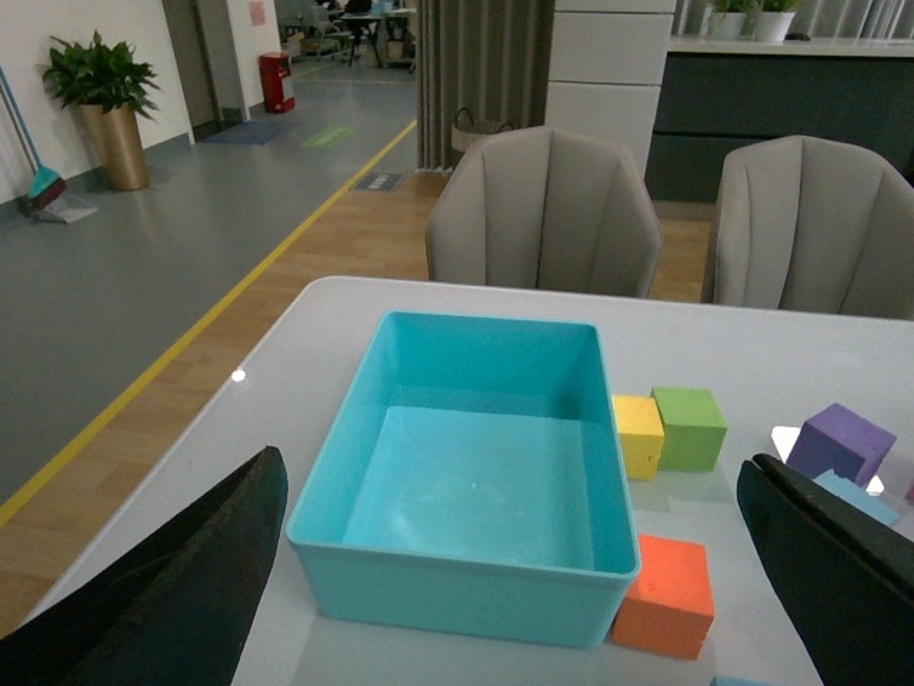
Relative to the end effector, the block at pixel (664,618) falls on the right.
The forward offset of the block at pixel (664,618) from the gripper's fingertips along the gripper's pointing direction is 17 centimetres.
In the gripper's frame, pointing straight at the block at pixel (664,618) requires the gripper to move down.
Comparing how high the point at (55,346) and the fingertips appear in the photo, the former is higher.
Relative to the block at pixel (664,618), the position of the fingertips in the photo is higher.
